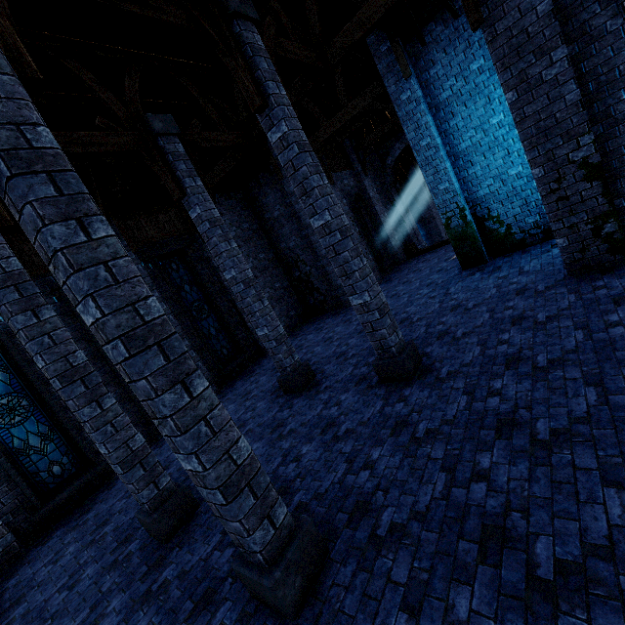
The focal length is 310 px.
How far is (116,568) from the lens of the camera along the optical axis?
508 centimetres

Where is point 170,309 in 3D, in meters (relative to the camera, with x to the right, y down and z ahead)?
(-5.12, -0.12, 11.26)

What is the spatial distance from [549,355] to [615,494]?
2.44 metres

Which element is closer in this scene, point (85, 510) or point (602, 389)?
point (602, 389)

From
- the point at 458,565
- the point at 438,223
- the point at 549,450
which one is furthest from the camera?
the point at 438,223

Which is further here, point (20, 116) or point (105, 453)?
point (105, 453)

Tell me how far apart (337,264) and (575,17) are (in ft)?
19.7

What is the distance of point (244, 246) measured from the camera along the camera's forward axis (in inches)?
559

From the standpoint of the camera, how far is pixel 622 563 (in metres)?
2.30

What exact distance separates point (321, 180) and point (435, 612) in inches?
226

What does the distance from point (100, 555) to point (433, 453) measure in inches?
244

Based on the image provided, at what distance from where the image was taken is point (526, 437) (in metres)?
3.65

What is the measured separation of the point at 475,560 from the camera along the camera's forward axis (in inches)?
109

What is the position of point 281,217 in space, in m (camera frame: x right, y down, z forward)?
(-1.42, -4.41, 14.47)

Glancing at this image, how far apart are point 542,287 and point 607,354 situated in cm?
311

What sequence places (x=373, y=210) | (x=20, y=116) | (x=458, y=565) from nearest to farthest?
(x=20, y=116) → (x=458, y=565) → (x=373, y=210)

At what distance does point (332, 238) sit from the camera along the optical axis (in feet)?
18.7

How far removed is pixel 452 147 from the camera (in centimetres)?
982

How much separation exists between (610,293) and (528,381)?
2.70 m

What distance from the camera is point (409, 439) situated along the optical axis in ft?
14.9

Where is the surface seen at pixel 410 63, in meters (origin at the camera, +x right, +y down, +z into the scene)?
(2.97, -7.52, 9.45)

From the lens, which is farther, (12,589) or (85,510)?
(85,510)

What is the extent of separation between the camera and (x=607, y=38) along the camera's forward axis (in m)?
5.43
